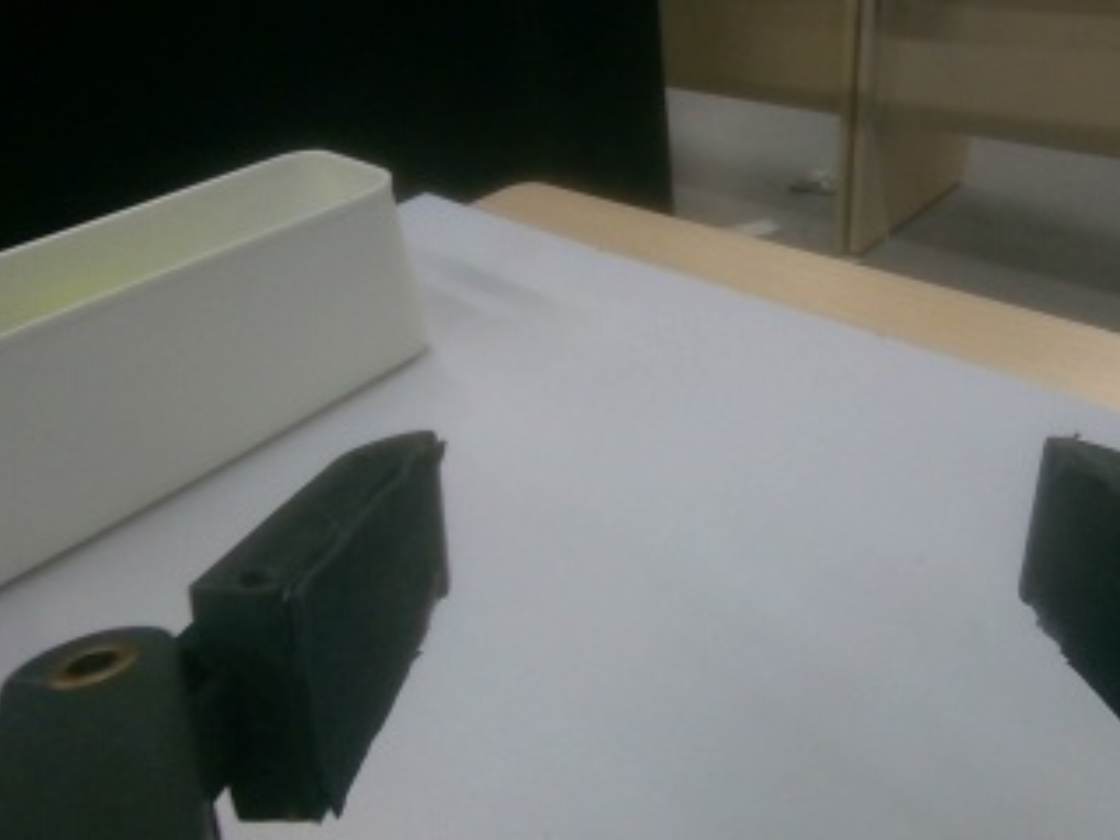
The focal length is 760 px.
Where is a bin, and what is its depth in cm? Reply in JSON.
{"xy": [169, 369], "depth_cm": 31.5}
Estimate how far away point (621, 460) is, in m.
0.332
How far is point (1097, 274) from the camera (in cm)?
170.6
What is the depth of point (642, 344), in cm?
40.1
